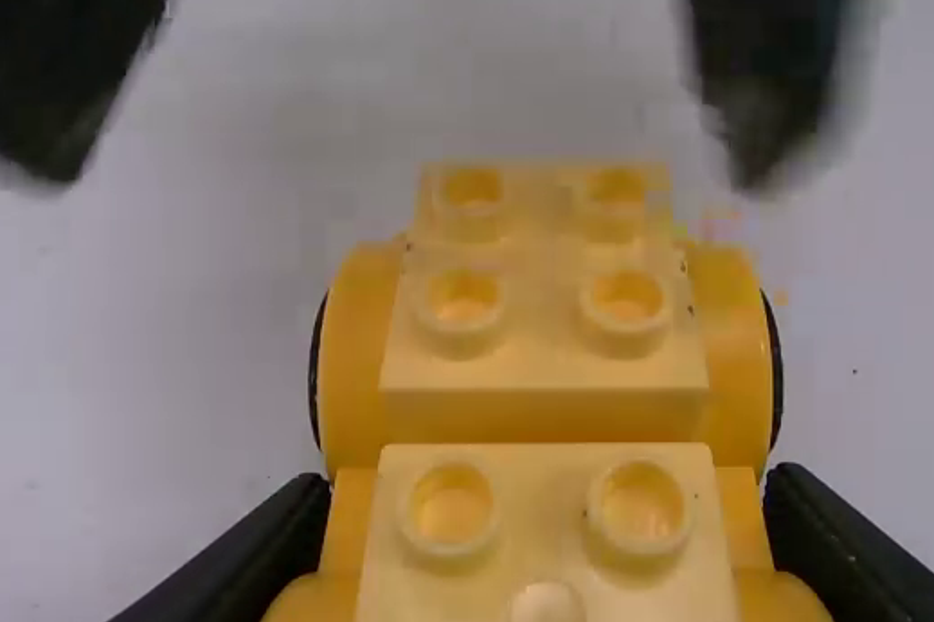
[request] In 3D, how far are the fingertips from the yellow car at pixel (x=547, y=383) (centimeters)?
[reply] 3.2 centimeters
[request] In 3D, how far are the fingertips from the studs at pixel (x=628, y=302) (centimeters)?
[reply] 3.5 centimeters
